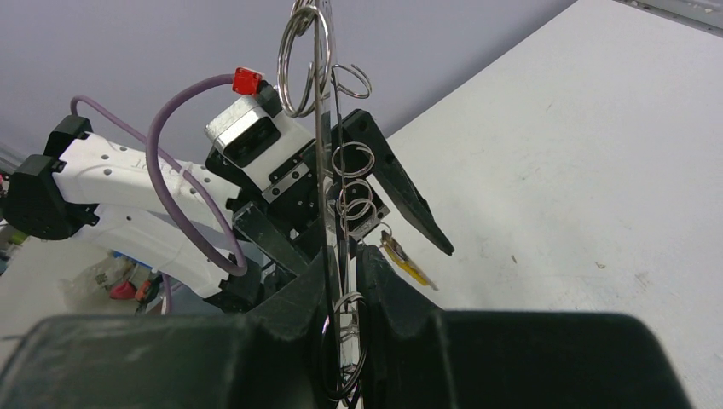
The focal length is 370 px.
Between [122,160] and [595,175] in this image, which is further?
[595,175]

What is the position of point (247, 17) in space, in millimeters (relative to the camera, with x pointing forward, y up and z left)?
(604, 307, 183)

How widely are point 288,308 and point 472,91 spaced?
0.692m

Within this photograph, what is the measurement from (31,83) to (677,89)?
0.957 meters

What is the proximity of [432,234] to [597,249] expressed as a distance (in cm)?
25.6

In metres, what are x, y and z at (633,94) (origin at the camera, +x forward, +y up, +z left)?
(0.482, 0.145, -0.362)

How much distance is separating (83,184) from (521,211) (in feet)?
1.671

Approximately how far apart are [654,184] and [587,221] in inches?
3.06

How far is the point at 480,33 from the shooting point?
681 mm

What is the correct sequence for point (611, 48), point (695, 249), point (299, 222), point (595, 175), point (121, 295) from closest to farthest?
point (299, 222)
point (695, 249)
point (595, 175)
point (611, 48)
point (121, 295)

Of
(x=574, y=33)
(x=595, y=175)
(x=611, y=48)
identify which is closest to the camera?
(x=595, y=175)

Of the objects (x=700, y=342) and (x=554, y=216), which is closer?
(x=700, y=342)

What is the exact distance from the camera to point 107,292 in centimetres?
246.6

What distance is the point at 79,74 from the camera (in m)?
0.616

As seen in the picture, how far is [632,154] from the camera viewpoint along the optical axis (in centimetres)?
43.8

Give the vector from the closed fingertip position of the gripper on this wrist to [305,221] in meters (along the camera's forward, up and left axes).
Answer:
(0.156, 0.003, 0.041)

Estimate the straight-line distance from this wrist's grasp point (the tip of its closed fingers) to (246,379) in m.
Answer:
0.113

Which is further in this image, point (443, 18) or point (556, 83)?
point (443, 18)

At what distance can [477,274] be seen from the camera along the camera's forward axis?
1.556 ft

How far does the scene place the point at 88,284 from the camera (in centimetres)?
243.4

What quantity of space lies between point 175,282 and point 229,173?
2.578ft

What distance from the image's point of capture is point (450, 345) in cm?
3.2

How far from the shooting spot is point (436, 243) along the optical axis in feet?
0.863

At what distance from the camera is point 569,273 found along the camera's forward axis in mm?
407

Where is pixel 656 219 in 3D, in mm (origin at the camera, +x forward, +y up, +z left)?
(385, -16, -314)

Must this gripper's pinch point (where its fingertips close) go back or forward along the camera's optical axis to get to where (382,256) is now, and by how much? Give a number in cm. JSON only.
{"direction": "back", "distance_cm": 3.0}

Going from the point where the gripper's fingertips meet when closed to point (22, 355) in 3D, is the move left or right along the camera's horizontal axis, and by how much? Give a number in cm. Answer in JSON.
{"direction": "left", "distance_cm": 2.5}
